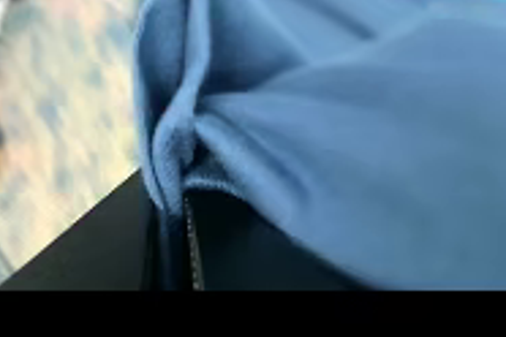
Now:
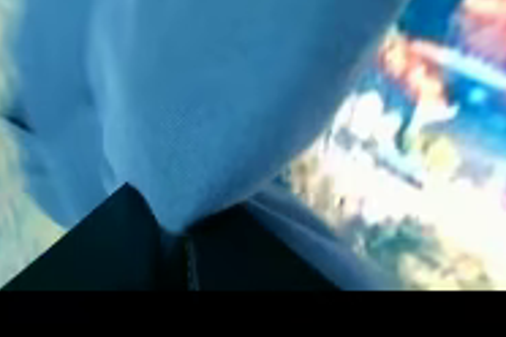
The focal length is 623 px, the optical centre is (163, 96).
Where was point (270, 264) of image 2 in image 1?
on the gripper
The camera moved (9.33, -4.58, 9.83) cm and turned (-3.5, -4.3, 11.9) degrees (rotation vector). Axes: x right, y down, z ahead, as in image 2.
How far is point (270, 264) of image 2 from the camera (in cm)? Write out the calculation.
Match in image 1: it moves with the camera, so can't triangulate
Depth by eye ≈ 13.0 cm
